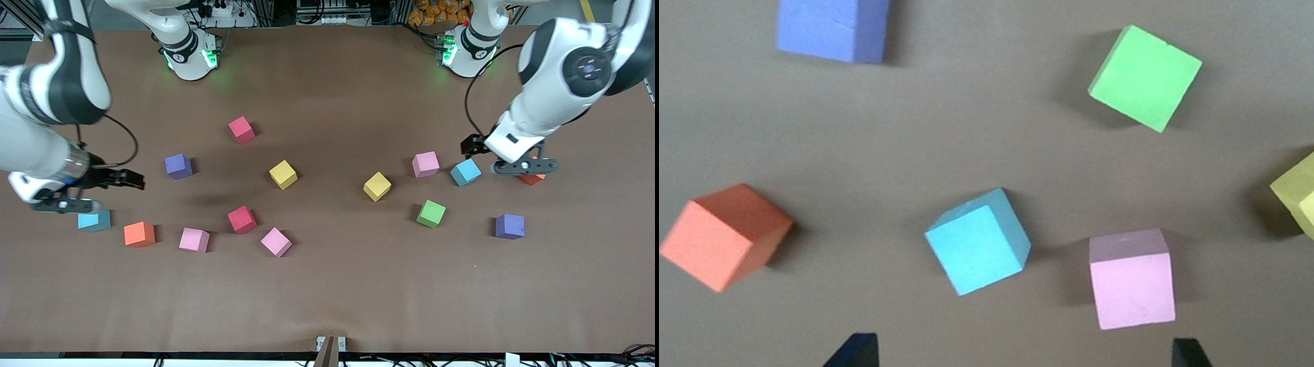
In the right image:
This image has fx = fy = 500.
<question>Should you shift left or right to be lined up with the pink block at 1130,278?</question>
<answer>Right.</answer>
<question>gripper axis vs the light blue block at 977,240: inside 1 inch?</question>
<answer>No.</answer>
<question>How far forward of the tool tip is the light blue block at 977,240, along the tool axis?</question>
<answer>9.2 inches.</answer>
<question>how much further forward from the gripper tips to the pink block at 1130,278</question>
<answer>9.1 inches.</answer>
